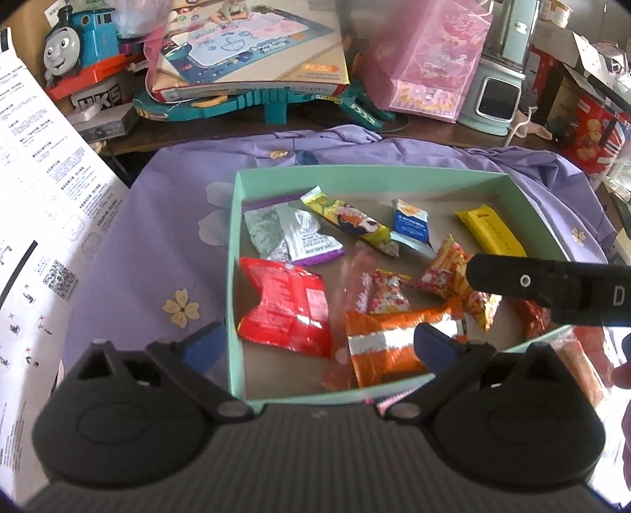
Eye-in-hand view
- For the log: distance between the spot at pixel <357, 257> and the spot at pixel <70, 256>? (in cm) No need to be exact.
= 40
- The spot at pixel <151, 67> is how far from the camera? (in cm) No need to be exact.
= 37
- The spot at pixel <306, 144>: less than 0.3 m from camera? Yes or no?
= no
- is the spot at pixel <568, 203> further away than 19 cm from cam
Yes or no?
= yes
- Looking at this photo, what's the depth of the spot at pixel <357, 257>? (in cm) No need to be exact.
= 29
